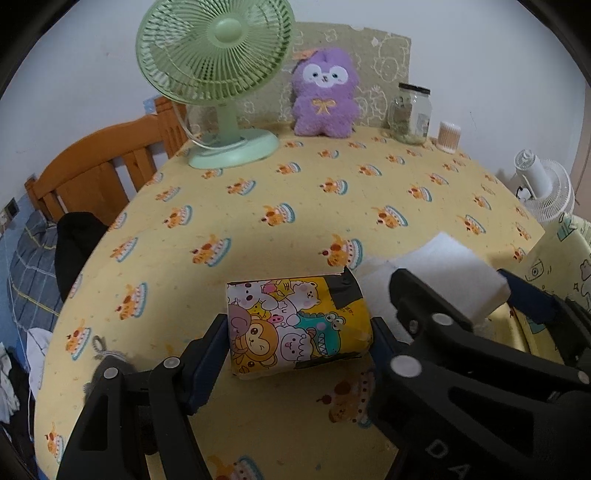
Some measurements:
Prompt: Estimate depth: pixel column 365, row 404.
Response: 4.2 inches

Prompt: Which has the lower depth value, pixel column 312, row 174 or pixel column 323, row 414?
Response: pixel column 323, row 414

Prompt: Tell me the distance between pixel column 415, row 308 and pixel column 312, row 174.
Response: 9.9 inches

